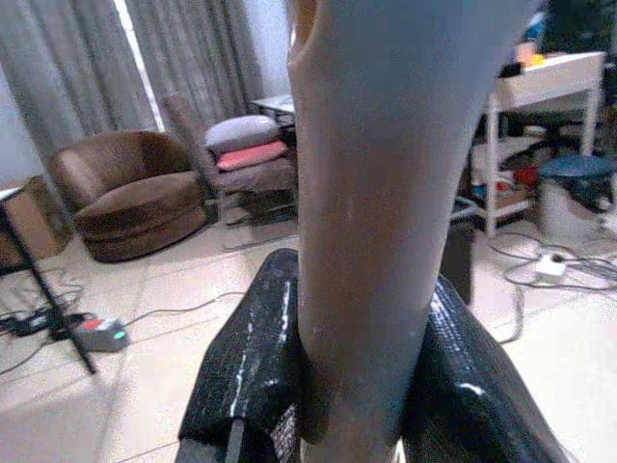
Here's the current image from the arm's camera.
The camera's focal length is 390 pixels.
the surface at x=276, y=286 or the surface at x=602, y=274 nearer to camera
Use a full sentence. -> In the depth comparison of the surface at x=276, y=286 and the surface at x=602, y=274, the closer one is the surface at x=276, y=286.
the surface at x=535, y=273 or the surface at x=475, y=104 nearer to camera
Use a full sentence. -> In the depth comparison of the surface at x=535, y=273 and the surface at x=475, y=104, the closer one is the surface at x=475, y=104.
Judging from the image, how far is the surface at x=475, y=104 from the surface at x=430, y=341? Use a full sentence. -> In the real scene, the surface at x=475, y=104 and the surface at x=430, y=341 are separated by 3.6 centimeters, point to point.
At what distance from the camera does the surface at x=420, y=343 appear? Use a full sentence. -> From where the picture was taken, the surface at x=420, y=343 is about 6.2 centimeters away.
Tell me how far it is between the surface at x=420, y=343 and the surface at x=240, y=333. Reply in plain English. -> Straight-line distance, the surface at x=420, y=343 to the surface at x=240, y=333: 2.8 centimeters.
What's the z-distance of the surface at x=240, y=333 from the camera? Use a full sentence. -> By my estimate, the surface at x=240, y=333 is 6.1 centimeters from the camera.
